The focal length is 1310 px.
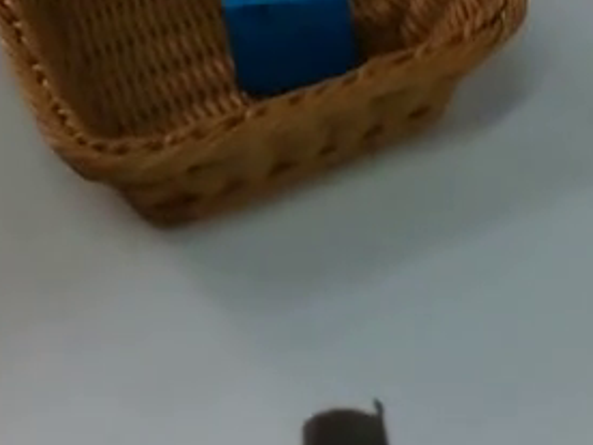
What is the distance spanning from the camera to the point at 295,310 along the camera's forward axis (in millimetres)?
489

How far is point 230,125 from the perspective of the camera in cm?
46.5

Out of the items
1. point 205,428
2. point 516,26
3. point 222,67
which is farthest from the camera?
point 222,67

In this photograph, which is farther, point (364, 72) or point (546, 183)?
point (546, 183)

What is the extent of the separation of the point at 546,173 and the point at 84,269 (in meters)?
0.187

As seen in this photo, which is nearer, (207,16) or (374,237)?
(374,237)

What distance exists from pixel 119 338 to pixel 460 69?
0.161 meters

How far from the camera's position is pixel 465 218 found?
1.686ft

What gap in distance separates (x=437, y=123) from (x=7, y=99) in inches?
7.34

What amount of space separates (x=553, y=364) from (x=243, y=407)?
11.0cm

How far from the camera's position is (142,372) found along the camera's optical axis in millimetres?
474

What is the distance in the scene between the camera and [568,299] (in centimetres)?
48.7

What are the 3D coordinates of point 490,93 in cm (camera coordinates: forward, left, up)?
(55.8, -8.3, 5.5)

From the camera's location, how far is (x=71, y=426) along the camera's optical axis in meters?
0.461

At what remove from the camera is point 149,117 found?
1.786ft

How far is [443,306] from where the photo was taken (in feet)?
1.599

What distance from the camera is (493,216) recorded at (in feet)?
1.687

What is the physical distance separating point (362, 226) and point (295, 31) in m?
0.083

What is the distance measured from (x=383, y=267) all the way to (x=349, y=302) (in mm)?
21

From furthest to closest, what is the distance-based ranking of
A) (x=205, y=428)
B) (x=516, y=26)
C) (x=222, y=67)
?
(x=222, y=67)
(x=516, y=26)
(x=205, y=428)

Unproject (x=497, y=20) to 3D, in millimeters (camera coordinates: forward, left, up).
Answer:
(492, -76, 76)

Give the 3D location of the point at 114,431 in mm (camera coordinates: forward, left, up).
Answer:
(460, 63, -72)

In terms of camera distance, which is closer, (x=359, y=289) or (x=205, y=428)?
(x=205, y=428)
